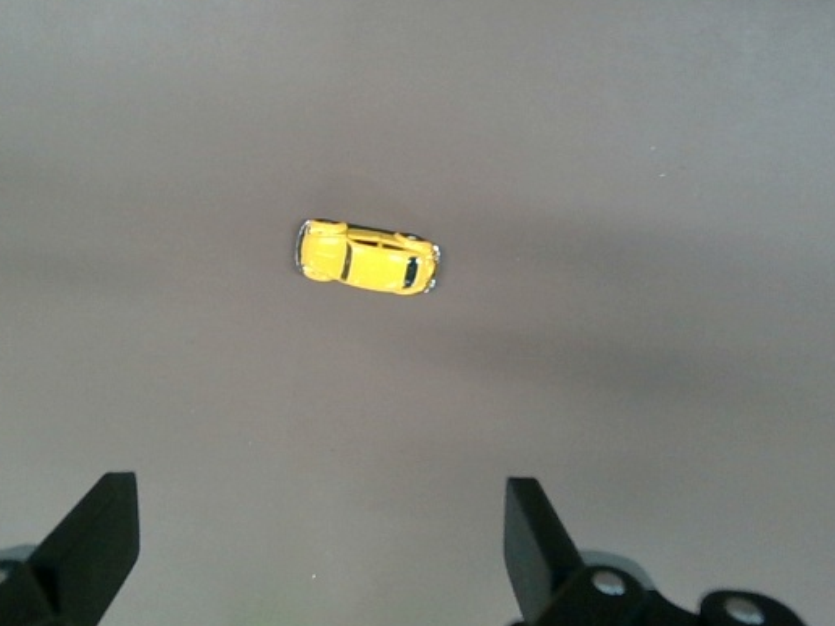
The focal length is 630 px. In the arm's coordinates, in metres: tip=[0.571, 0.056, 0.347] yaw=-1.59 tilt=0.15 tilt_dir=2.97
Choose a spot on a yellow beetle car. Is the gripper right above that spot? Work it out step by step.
Yellow beetle car: pixel (369, 259)
Spot straight below the gripper: (359, 226)
Offset right in the picture ≈ 0.008 m
Offset up in the picture ≈ -0.020 m
Picture right, in the arm's axes = (cos(yaw), sin(yaw)) = (cos(-1.59), sin(-1.59)) = (-0.019, -1.000)
Picture up, in the arm's axes = (-sin(yaw), cos(yaw)) = (1.000, -0.019)
Move = offset right × picture right + offset up × picture up = 0.008 × (-0.019, -1.000) + (-0.020) × (1.000, -0.019) = (-0.020, -0.008) m
Goal = tip + move = (0.571, 0.056) + (-0.020, -0.008) = (0.551, 0.048) m
Distance to move = √((-0.020)² + (-0.008)²) = 0.022 m
Lined up (within 0.02 m)? 0.022 ≥ 0.02, so no
